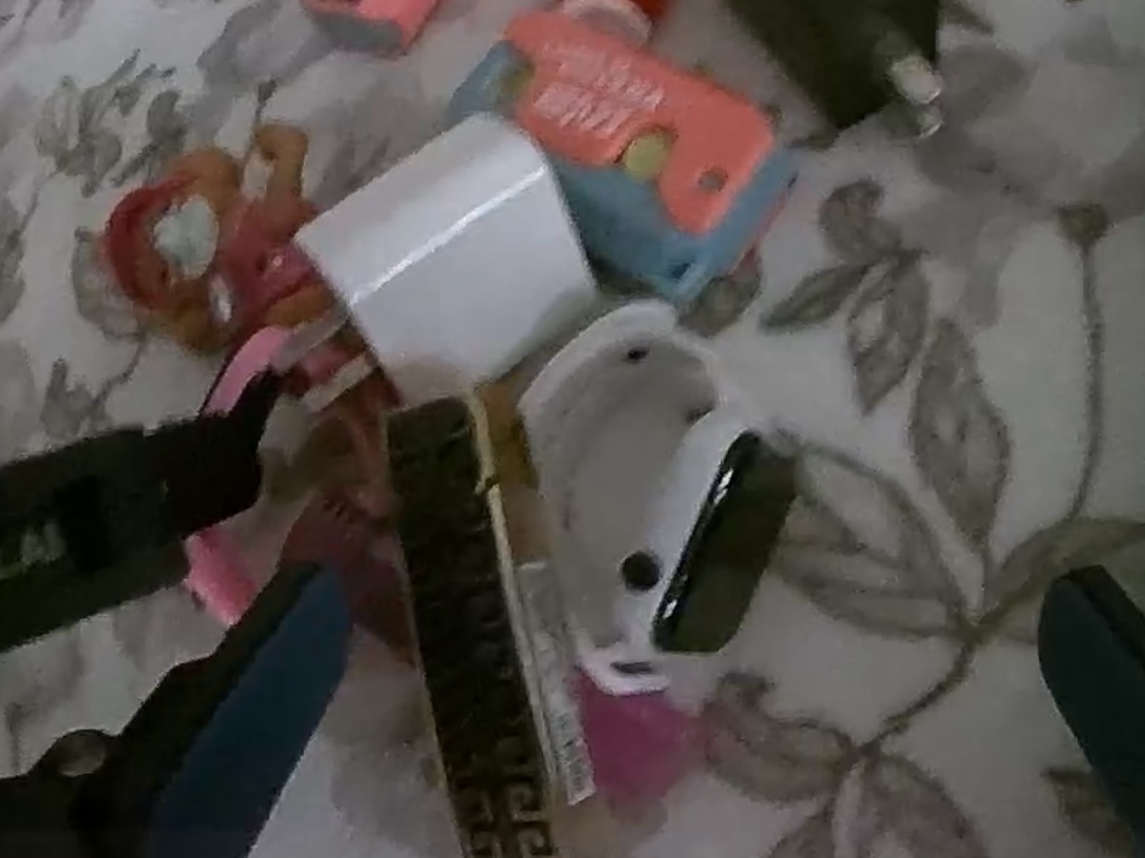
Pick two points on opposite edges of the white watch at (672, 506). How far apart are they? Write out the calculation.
Actual size ≈ 6.0 cm
Edge pixels: (623, 306), (709, 652)
Apparent size = √((709 - 623)² + (652 - 306)²) = 357 px
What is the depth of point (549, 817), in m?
0.11
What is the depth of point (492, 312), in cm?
15.0
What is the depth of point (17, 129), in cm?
26.4
